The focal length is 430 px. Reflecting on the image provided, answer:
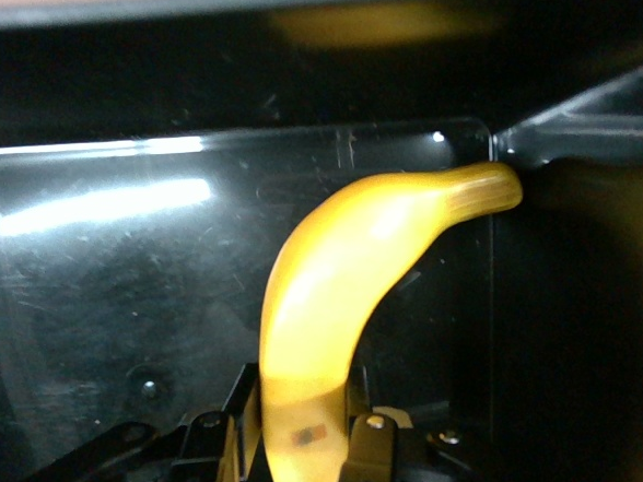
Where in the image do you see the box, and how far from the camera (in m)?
(98, 294), 0.185 m

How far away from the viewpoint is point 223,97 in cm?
12.8

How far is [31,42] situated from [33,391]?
16.9 centimetres

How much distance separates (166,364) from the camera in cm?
18.7

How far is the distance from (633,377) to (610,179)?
2.19 inches

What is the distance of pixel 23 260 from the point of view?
185 mm

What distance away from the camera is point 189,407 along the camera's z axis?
18.9 cm

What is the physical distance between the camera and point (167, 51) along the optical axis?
93mm

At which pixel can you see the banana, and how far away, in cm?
(338, 273), 13.3 cm

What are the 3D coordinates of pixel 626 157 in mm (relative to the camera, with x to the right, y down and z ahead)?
(81, -22, 109)

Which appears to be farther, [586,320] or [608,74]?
[586,320]

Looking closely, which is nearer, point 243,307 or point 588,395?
point 588,395

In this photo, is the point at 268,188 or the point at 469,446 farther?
the point at 268,188

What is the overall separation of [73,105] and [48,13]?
5.5cm

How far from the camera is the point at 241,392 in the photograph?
0.139 metres

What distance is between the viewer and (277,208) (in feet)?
0.577

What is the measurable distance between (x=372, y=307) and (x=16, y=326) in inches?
6.34

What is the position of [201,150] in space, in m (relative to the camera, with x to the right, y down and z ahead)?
(-0.049, -0.037, 0.174)

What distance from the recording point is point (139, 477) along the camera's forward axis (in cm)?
10.5
